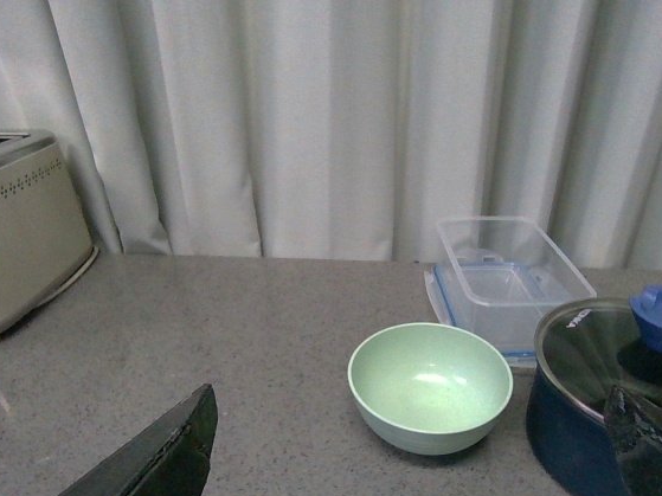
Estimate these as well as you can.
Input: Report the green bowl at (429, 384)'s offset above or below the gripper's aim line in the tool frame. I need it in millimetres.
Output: 234 millimetres down
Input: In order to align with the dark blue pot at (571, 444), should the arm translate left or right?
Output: right
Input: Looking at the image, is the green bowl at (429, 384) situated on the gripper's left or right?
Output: right
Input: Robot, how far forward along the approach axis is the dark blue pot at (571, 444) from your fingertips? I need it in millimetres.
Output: 164 millimetres
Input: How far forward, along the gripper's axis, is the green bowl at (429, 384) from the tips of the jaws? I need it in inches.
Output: 11 inches
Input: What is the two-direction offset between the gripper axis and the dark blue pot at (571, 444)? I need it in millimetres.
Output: 143 millimetres right / 199 millimetres down
